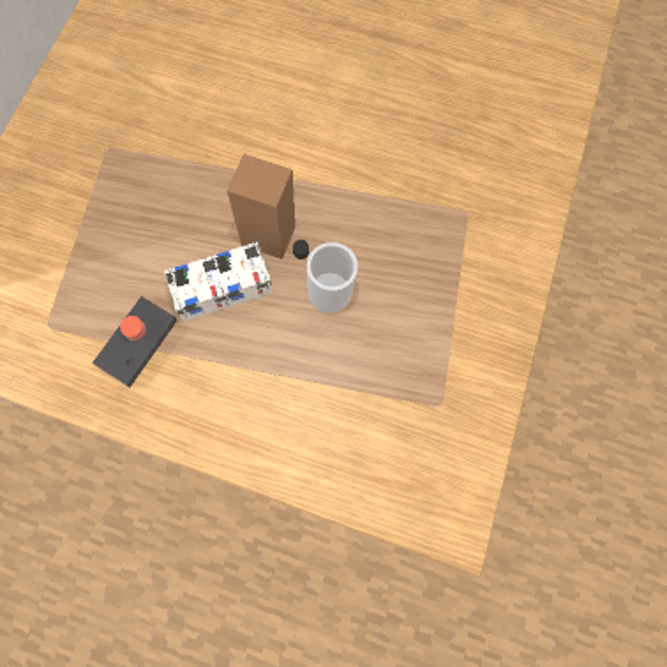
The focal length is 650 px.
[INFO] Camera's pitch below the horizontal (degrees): 75
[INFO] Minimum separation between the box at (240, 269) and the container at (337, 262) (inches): 2
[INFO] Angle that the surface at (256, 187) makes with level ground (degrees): 1
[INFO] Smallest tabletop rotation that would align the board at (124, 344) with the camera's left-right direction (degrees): 59
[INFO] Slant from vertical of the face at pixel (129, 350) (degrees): 88
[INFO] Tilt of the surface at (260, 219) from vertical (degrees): 0
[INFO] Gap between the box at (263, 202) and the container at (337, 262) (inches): 2
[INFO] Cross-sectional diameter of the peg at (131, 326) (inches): 1
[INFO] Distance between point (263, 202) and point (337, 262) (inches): 6
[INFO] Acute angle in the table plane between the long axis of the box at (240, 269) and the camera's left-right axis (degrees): 20
